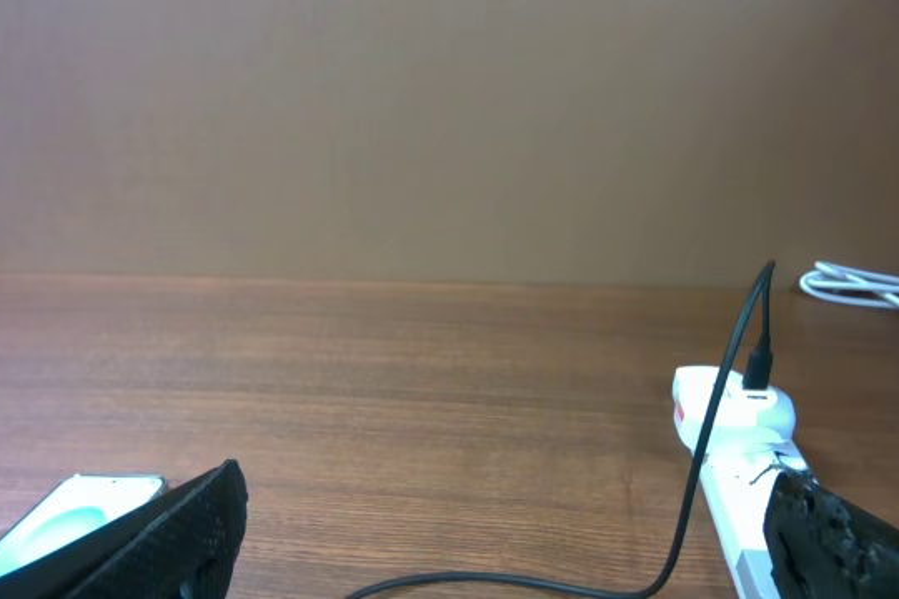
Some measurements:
If the hand keeps moving straight where it points, how far until the fingertips are level with the phone in metres? Answer in a sentence.
The fingertips would come level with the phone after a forward move of 0.173 metres.
how much to nudge the hand left or right for the phone
Give it in metres. Answer in a sentence.
The left/right displacement of the phone relative to the tool tip is 0.255 metres to the left.
Along the gripper frame's vertical axis, how far is the phone from where the gripper points in metres? Answer in a sentence.
From the hand camera's perspective, the phone is offset from the gripper centerline by 0.176 metres down.
